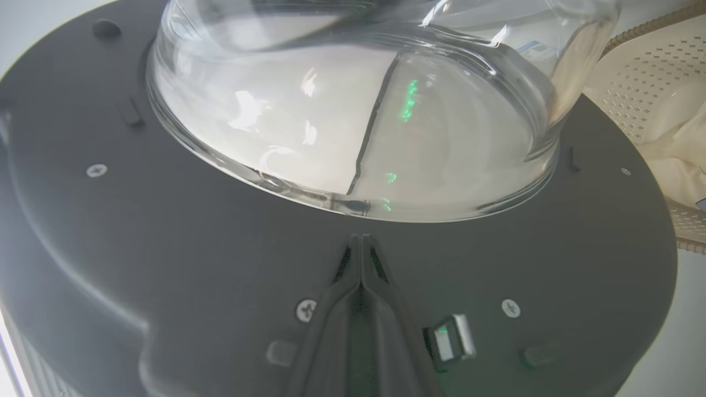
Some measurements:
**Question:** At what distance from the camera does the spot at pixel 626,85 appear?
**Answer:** 35.7 centimeters

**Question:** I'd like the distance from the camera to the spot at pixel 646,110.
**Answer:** 36.4 centimeters

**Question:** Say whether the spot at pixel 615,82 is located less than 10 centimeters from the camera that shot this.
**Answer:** No

